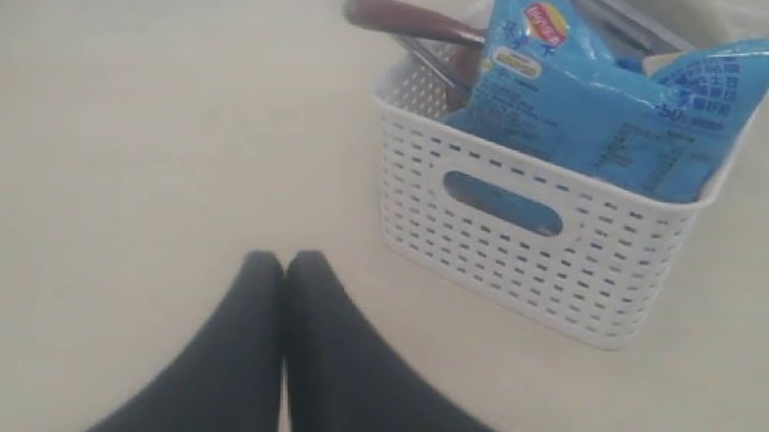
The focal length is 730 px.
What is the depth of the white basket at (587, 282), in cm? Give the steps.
Physical span: about 13.2 cm
Edge pixels: (381, 173), (680, 245)
Span in the image = sqrt((680 - 381)^2 + (245 - 173)^2) = 308 px
Distance from the camera = focal length * physical span / span in the image = 730 * 13.2 / 308 = 31.3 cm
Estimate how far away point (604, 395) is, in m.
0.32
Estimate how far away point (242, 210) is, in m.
0.43
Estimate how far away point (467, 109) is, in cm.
33.7
